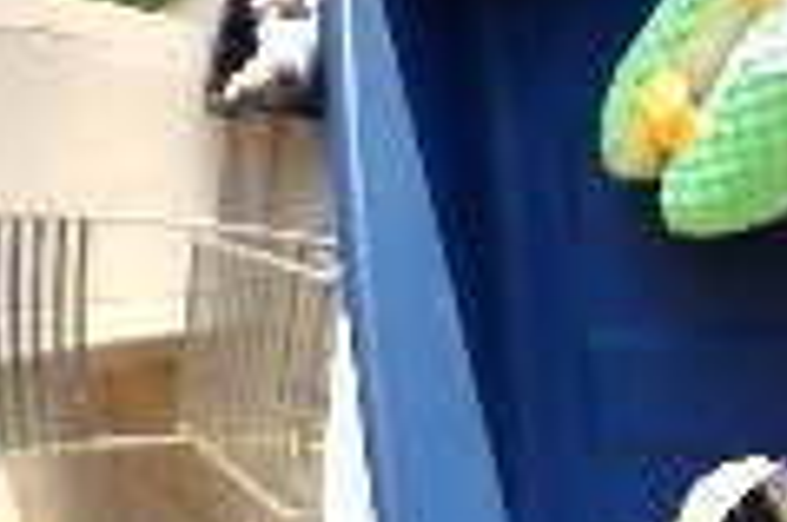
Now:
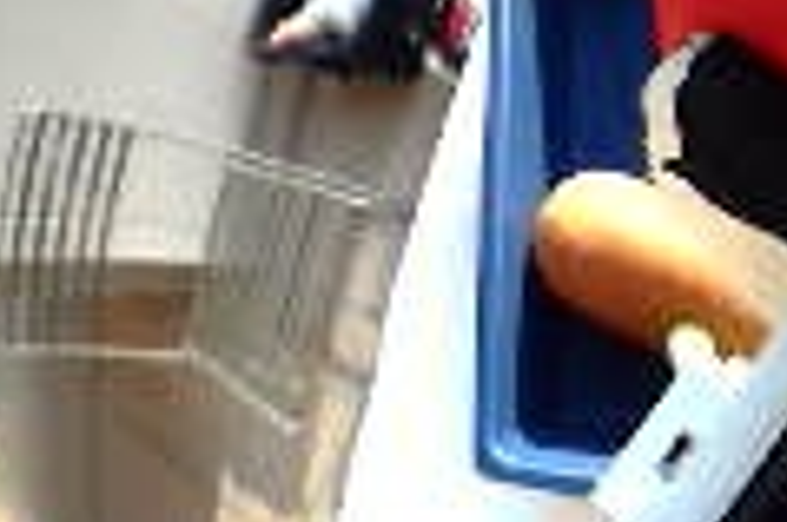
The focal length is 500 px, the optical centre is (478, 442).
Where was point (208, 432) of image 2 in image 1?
[224, 493]
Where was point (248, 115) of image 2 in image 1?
[216, 174]
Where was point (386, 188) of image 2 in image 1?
hidden
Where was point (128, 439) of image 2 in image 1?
[153, 498]
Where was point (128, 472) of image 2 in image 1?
out of view
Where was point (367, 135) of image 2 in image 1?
hidden
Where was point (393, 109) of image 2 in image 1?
hidden
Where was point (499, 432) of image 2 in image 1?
out of view
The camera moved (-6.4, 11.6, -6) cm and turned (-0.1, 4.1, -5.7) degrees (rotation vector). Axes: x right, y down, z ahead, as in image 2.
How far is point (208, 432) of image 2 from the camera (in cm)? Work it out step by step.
Same point in image 1: (224, 493)
Lens distortion: too large to triangulate
Depth ≈ 175.2 cm
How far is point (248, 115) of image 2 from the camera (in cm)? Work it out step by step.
Same point in image 1: (216, 174)
Lens distortion: too large to triangulate
Depth ≈ 114.7 cm
